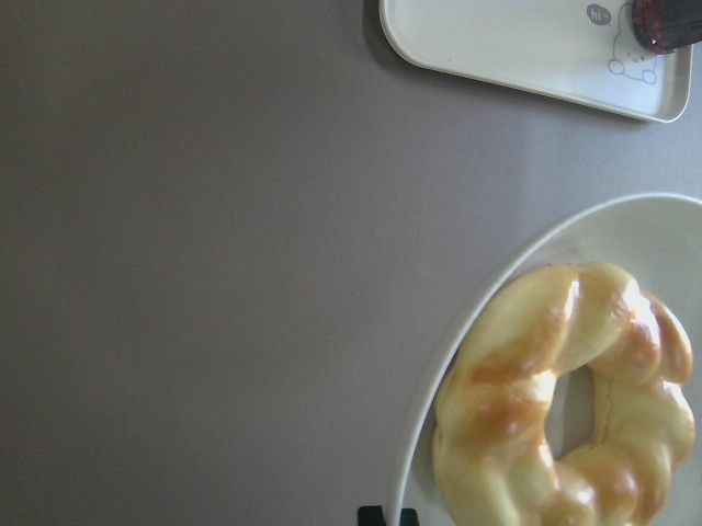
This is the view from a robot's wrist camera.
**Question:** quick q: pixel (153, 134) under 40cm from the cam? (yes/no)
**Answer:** Yes

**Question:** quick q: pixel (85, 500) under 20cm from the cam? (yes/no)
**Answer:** No

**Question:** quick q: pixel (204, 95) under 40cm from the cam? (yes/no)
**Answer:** Yes

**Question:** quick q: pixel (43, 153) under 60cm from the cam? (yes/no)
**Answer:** Yes

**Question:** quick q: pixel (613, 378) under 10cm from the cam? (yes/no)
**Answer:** No

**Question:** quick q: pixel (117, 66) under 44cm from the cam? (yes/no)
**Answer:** Yes

